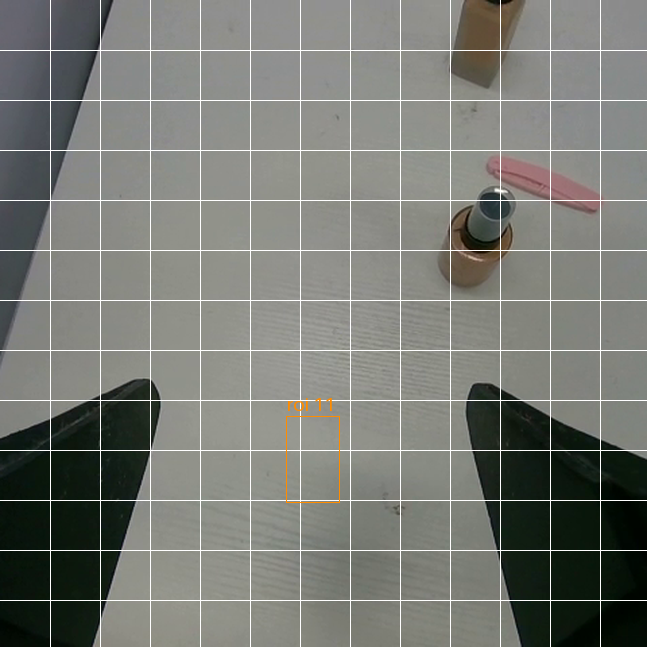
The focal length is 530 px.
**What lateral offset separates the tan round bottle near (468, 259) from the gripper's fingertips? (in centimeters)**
8.2 centimetres to the right

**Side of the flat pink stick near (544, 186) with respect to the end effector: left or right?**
right

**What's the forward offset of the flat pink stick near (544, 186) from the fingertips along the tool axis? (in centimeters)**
21.7 centimetres

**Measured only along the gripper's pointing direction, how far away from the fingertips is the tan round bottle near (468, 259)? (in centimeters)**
13.9 centimetres

